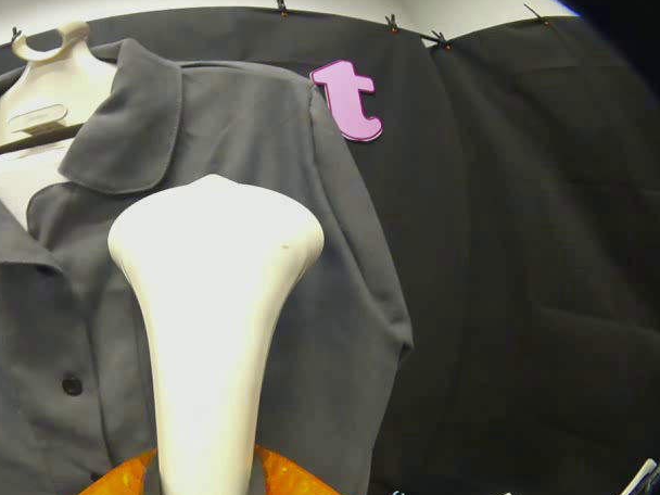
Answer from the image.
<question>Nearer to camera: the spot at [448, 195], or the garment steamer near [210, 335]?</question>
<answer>The garment steamer near [210, 335]</answer>
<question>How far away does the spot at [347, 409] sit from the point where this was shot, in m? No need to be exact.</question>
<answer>0.22 m</answer>
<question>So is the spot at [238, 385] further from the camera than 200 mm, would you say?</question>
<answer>No</answer>
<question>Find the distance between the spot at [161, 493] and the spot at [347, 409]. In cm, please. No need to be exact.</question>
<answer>16 cm</answer>
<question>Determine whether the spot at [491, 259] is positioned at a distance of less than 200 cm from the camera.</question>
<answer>Yes</answer>
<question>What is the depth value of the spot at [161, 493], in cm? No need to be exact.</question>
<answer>8 cm</answer>
